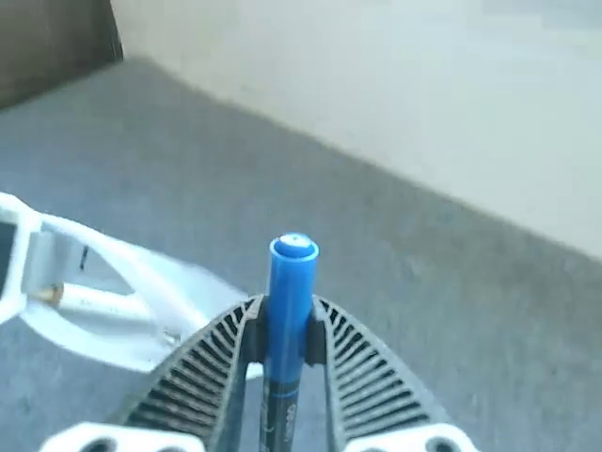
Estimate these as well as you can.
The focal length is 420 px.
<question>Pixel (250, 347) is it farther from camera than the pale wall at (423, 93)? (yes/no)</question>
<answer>no</answer>
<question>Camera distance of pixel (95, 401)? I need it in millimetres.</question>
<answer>322 mm</answer>
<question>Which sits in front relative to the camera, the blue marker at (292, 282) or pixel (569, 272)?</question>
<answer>the blue marker at (292, 282)</answer>
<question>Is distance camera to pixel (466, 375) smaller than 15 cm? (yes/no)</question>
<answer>no</answer>
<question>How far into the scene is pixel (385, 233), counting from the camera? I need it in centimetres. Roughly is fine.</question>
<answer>48 cm</answer>
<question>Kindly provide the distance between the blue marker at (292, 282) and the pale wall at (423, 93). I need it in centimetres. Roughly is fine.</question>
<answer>40 cm</answer>
